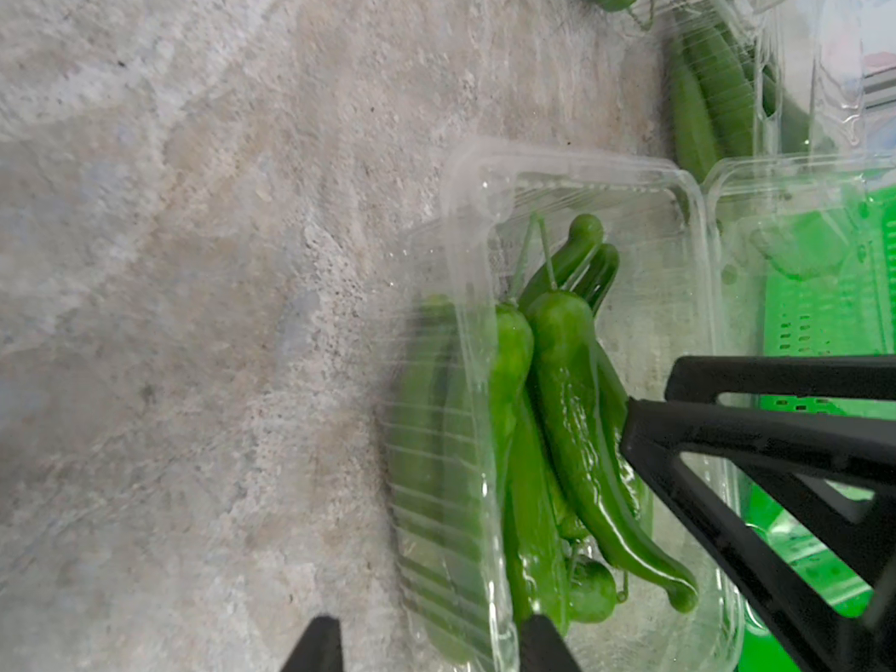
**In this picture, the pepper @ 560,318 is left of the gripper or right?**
right

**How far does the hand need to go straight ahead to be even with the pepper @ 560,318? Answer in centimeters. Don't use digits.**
nine centimetres

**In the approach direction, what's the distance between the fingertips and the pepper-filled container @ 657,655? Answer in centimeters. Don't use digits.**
eleven centimetres

